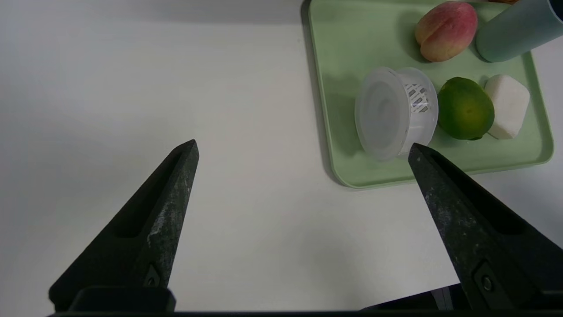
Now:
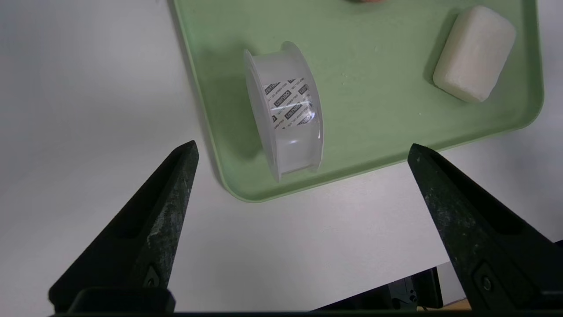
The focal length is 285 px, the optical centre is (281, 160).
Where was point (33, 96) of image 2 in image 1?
[210, 87]
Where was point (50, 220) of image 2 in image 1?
[200, 179]
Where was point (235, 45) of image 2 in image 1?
[346, 76]
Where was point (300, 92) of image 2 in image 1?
[420, 92]
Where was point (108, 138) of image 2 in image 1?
[254, 124]
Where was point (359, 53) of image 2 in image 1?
hidden
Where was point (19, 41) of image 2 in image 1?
[210, 52]
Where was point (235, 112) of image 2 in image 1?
[343, 121]
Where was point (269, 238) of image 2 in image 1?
[361, 223]
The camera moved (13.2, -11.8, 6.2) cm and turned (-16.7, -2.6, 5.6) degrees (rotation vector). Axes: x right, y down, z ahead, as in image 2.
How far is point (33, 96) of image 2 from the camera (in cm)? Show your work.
Same point in image 1: (210, 87)
Lens distortion: small
With the camera's turn undone = (210, 87) rotated by (16.7, 2.6, -5.6) degrees = (204, -2)
Shift in x = 204 - 33 = 171 px
Pixels from centre = 204 - 281 = -77 px
Depth = (focal length × move right - pixels from centre × move ahead) / shift = (285 × 13.2 - (-77) × 6.2) / 171 = (3762 - (-477.4)) / 171 = 4239.4 / 171 = 24.8 cm
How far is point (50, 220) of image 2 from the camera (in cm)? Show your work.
Same point in image 1: (200, 179)
Lens distortion: small
With the camera's turn undone = (200, 179) rotated by (16.7, 2.6, -5.6) degrees = (211, 103)
Shift in x = 211 - 50 = 161 px
Pixels from centre = 211 - 281 = -70 px
Depth = (focal length × move right - pixels from centre × move ahead) / shift = (285 × 13.2 - (-70) × 6.2) / 161 = (3762 - (-434)) / 161 = 4196 / 161 = 26.1 cm
